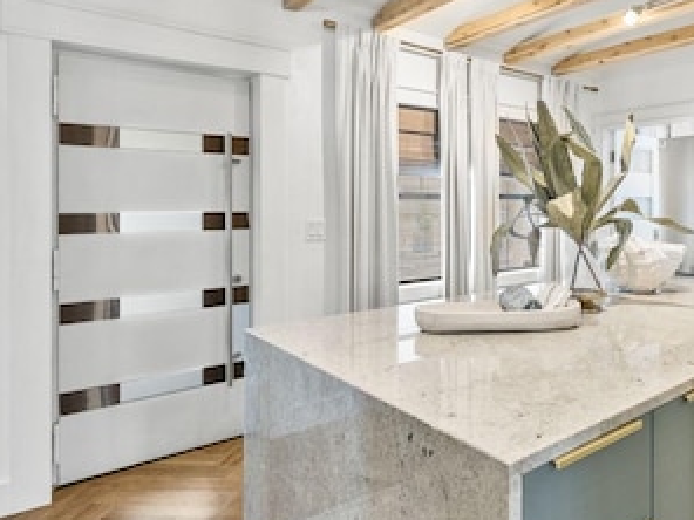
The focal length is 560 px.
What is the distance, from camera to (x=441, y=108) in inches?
158

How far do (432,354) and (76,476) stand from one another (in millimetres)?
2292

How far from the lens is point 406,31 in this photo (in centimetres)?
386

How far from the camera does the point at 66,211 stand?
301 cm

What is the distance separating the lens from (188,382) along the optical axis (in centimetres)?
336

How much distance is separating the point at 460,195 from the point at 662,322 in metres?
2.47

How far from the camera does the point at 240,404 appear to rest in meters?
3.49

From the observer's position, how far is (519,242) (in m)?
4.74

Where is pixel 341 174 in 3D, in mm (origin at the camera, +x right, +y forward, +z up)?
(9, 3534, 543)

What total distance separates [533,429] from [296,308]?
8.52 ft

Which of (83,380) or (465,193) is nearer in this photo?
(83,380)

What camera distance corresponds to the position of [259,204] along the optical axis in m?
3.36

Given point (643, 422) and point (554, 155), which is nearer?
point (643, 422)

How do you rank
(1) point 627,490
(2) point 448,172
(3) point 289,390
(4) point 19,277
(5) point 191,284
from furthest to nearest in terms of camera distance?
(2) point 448,172 > (5) point 191,284 > (4) point 19,277 > (3) point 289,390 > (1) point 627,490

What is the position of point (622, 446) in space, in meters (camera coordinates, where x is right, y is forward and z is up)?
(0.54, 1.02, -0.36)

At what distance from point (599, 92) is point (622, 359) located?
436 centimetres

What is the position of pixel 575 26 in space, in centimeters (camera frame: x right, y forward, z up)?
(175, 389, 177)

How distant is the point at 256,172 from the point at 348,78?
825mm

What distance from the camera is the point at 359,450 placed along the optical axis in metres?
1.30

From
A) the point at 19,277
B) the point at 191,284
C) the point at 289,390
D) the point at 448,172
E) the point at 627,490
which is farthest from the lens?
the point at 448,172

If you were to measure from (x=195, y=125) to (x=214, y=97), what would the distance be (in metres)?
0.20

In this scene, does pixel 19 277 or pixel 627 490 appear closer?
pixel 627 490

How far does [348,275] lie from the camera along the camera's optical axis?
3.56 metres
